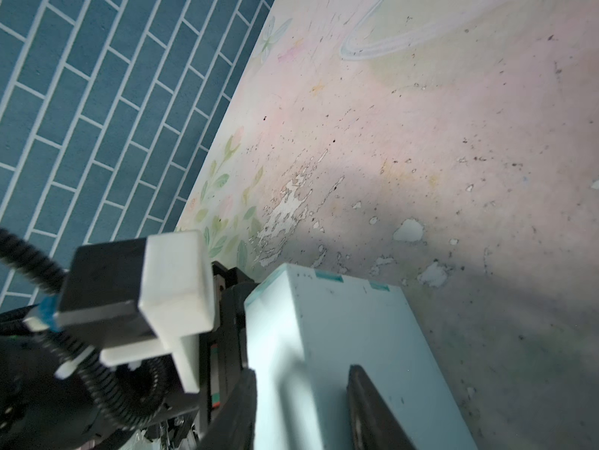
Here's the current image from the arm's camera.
The z-distance from the camera to the box panel at x=341, y=331 is 0.11 m.
Point x=142, y=249 appears at a camera distance of 0.10 m.
Of point x=481, y=374 and point x=53, y=95, the more remote from the camera is point x=53, y=95.
The distance from the camera to point x=464, y=357 comes out to 0.15 m.
From the lens, point x=432, y=312 is about 0.16 m away.
As the crow flies, point x=432, y=312 to the box panel at x=341, y=331 is 0.08 m.
The image puts point x=567, y=53 at a depth of 0.16 m.
Point x=464, y=357 and point x=142, y=249 are 0.17 m apart.
